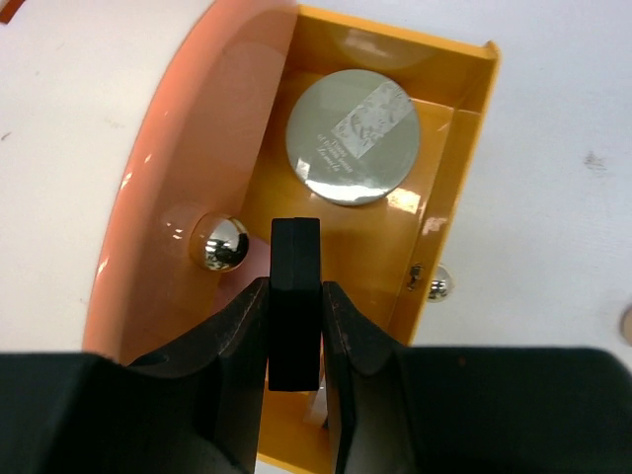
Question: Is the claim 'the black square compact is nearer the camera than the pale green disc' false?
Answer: No.

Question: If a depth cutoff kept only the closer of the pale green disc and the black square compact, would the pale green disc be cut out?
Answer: Yes.

